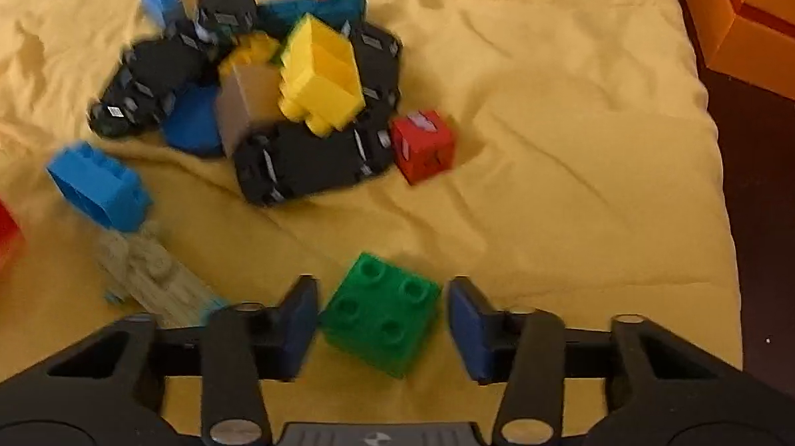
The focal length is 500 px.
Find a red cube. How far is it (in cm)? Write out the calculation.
Position in the image: (423, 145)
Endpoints: (414, 112), (433, 176)
Span in the image = sqrt((433 - 414)**2 + (176 - 112)**2) = 67 px
Physical span ~ 2.7 cm
Depth = focal length * physical span / span in the image = 500 * 2.7 / 67 = 20.1 cm
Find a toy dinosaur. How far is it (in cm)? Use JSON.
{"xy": [151, 267], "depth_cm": 16.5}
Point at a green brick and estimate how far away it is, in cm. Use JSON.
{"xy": [380, 313], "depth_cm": 15.2}
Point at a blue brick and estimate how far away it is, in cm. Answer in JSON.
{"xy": [98, 187], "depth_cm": 17.8}
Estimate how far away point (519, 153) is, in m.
0.210
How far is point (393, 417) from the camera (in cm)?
15.1
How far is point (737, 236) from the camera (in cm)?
20.1
